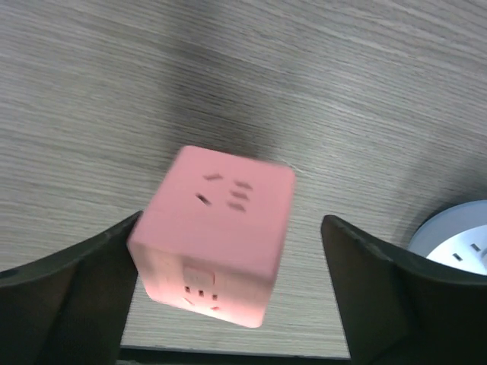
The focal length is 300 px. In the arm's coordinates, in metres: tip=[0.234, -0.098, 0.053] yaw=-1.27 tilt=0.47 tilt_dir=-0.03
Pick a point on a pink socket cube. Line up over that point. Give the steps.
Pink socket cube: pixel (216, 236)
Going straight down, the gripper lands at: (237, 220)
Gap right in the image ≈ -0.013 m
Gap up in the image ≈ 0.016 m, after correcting for the viewing angle (in raw pixels, the point is below the landing spot)
Image right, in the arm's axes = (cos(yaw), sin(yaw)) = (cos(-1.27), sin(-1.27)) = (0.296, -0.955)
Image up, in the arm's axes = (-sin(yaw), cos(yaw)) = (0.955, 0.296)
Move = gap right * image right + gap up * image up = -0.013 * (0.296, -0.955) + 0.016 * (0.955, 0.296) = (0.011, 0.017) m
Target = tip + move = (0.234, -0.098) + (0.011, 0.017) = (0.245, -0.081) m
Distance to move = sqrt(0.011^2 + 0.017^2) = 0.02025 m
Lined up already (within 0.02 m)? 0.02025 >= 0.02, so no
